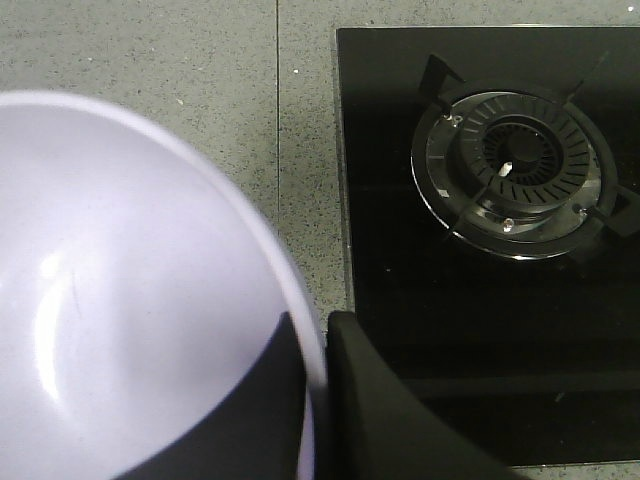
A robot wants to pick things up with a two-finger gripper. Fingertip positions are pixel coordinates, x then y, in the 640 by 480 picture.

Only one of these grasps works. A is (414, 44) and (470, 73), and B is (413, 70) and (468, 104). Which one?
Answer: B

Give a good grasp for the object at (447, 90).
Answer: [[412, 77], [471, 90]]

